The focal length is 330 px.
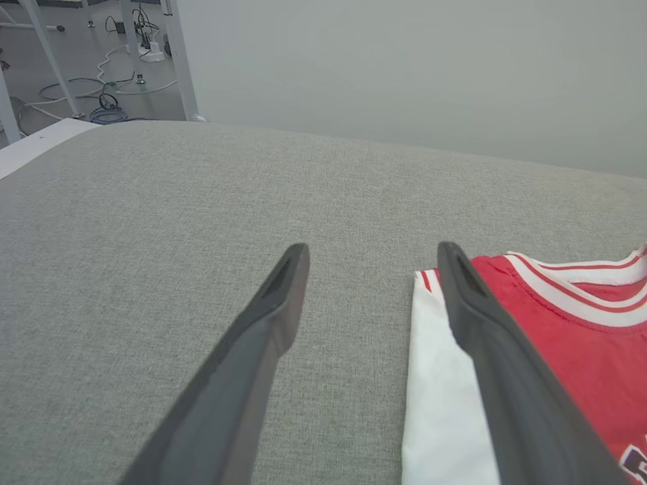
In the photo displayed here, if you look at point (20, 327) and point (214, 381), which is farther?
point (20, 327)

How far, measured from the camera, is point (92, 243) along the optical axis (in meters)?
0.260

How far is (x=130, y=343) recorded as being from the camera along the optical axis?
203mm

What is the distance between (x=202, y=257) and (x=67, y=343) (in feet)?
0.294

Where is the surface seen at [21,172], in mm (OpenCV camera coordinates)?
(-305, -71, 351)

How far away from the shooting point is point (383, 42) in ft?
1.718

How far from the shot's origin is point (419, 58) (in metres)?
0.530

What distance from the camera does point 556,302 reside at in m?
0.222

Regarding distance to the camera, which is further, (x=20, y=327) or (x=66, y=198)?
(x=66, y=198)

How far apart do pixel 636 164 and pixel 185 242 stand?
81.6 cm

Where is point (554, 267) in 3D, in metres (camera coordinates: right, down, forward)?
(0.186, 0.020, 0.246)

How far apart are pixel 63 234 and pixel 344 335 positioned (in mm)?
230

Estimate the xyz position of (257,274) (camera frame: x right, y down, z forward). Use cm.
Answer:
(-4.6, 2.2, 23.8)

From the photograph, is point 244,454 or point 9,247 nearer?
point 244,454

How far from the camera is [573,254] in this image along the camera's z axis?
0.260 metres

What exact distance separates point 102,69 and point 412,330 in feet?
6.148

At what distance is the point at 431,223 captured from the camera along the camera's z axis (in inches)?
11.09

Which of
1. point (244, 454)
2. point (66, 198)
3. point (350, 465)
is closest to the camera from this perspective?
point (244, 454)

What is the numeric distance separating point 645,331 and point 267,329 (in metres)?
0.280

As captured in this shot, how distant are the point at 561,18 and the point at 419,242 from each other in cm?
48.7

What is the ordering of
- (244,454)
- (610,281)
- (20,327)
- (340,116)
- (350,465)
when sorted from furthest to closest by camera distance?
(340,116) → (610,281) → (20,327) → (350,465) → (244,454)

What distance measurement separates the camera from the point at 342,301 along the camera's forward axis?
0.223 meters

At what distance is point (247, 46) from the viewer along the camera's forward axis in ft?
1.873
